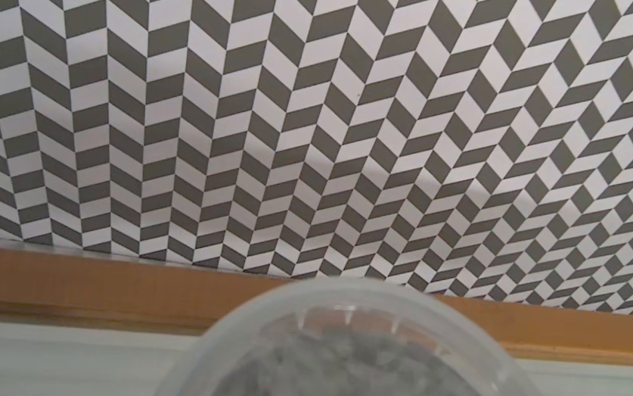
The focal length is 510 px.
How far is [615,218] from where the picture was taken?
1.554ft

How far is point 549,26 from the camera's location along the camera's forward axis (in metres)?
0.321

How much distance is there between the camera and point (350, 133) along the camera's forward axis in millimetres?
390

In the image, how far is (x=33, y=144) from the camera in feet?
1.300

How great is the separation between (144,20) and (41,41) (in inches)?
2.80

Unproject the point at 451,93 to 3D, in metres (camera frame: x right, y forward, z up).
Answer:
(0.100, 0.363, 0.072)

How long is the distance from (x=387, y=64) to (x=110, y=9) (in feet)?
0.597

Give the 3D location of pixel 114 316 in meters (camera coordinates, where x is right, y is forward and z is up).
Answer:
(-0.062, 0.165, -0.034)

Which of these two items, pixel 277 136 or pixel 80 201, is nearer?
pixel 277 136

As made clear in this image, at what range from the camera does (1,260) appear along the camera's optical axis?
0.537 ft

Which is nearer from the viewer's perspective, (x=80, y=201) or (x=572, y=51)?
(x=572, y=51)

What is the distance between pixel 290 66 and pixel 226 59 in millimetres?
44

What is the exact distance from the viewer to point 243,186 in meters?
0.433

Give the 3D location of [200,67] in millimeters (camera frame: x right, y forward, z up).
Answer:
(-78, 344, 84)

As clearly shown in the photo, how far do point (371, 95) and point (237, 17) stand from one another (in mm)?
109

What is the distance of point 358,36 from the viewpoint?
0.327 meters

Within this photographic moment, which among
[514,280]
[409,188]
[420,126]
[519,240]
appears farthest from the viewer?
[514,280]

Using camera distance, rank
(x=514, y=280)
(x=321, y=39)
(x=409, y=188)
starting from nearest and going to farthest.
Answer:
(x=321, y=39) < (x=409, y=188) < (x=514, y=280)

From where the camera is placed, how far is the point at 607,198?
0.451m

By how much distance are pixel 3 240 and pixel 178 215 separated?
164 mm

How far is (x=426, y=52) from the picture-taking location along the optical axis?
337mm

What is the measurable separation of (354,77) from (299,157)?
0.276 feet

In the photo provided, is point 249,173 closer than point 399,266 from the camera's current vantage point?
Yes
